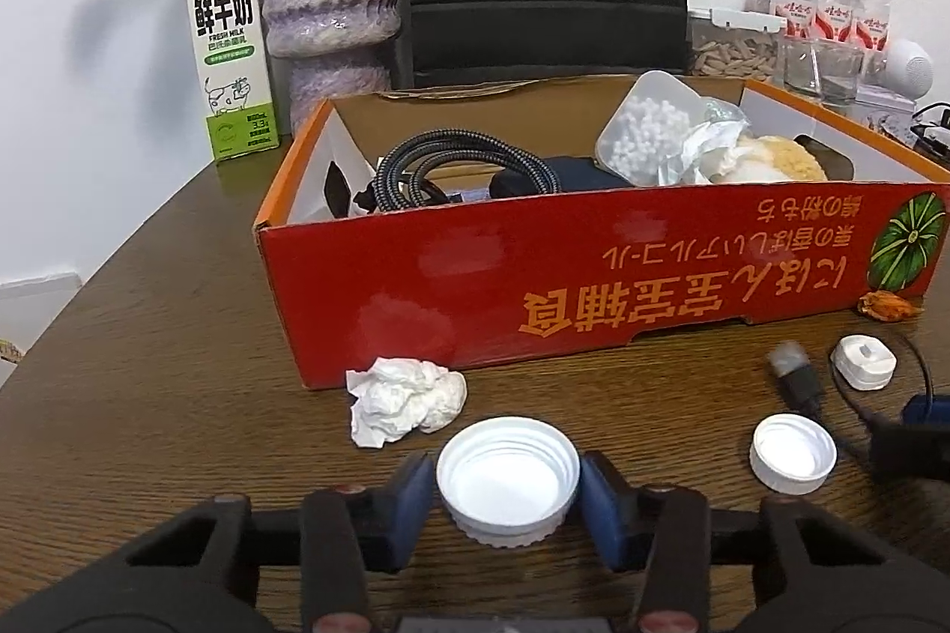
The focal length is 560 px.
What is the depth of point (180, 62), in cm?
53.4
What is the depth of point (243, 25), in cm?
44.4
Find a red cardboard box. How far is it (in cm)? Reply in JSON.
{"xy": [587, 290], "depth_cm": 20.4}
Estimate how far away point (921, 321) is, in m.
0.23
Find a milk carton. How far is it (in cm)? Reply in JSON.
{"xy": [229, 50], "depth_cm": 45.1}
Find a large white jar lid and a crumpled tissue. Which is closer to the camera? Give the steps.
Large white jar lid: pixel (509, 488), depth ~ 14.7 cm
Crumpled tissue: pixel (404, 398), depth ~ 18.1 cm
Comparison: 14.7 < 18.1
Closer to the camera: large white jar lid
